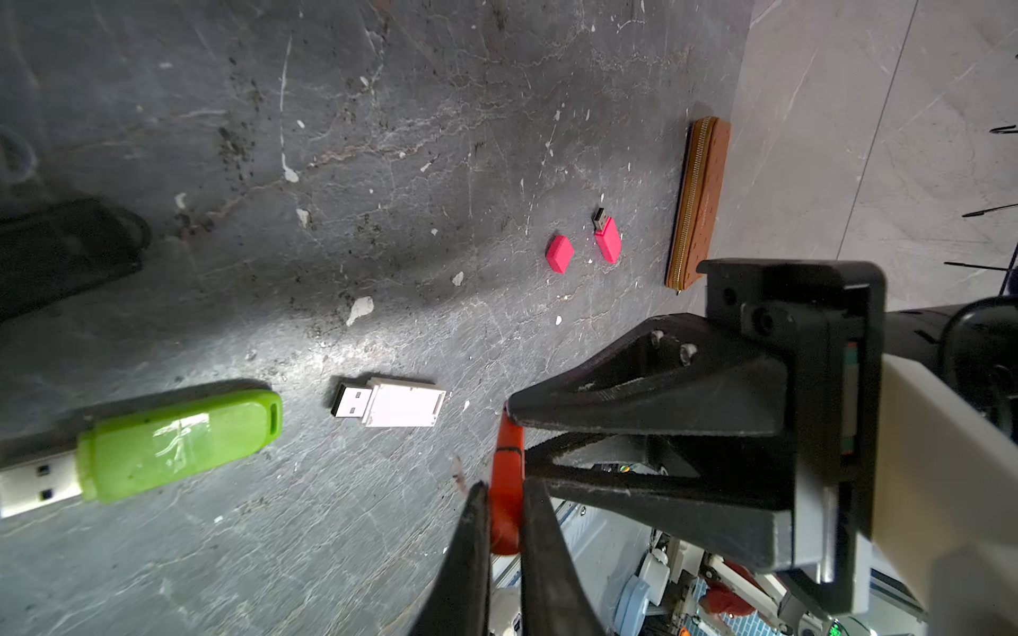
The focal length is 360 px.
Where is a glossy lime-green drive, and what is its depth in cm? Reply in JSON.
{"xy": [146, 449], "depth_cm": 9.3}
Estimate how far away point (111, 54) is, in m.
0.080
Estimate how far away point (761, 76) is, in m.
0.579
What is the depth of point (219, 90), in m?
0.095
